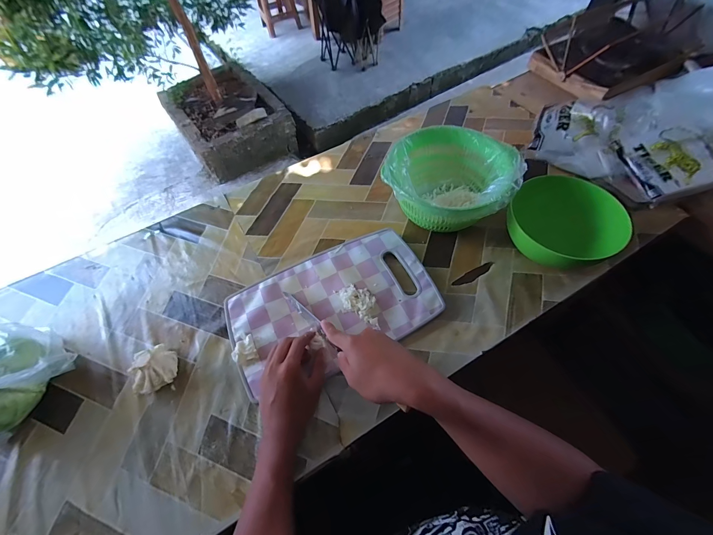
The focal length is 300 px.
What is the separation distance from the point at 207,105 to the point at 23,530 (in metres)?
2.521

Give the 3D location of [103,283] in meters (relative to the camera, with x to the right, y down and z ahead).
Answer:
(-0.502, 0.031, 0.606)

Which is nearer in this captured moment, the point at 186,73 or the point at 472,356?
the point at 472,356

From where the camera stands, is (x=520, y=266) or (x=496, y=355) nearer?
(x=520, y=266)

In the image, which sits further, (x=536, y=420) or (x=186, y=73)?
(x=186, y=73)

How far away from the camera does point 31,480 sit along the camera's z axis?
1.415ft

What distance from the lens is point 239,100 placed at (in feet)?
7.079

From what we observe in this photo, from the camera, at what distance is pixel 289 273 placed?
0.580 metres

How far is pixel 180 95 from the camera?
2233mm

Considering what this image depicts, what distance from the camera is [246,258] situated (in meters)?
0.618

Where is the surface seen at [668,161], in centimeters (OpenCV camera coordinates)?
(64.5, -22.0, 63.1)

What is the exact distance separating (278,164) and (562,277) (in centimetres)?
211.5

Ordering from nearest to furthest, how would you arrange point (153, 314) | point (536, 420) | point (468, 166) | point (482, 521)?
point (482, 521) < point (153, 314) < point (468, 166) < point (536, 420)

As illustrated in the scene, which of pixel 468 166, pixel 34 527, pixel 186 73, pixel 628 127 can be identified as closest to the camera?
pixel 34 527

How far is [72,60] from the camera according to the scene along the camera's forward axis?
1.281 m

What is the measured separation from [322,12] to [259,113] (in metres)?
1.014

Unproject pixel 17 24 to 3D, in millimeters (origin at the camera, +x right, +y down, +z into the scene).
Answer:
(-1240, -890, 1115)

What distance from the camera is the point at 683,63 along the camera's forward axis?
771mm

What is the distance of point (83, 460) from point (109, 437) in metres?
0.038

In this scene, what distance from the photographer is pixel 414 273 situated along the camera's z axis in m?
0.562

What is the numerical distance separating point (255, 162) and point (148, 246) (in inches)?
67.90

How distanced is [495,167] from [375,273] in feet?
0.993

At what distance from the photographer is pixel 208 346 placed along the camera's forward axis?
0.523 metres
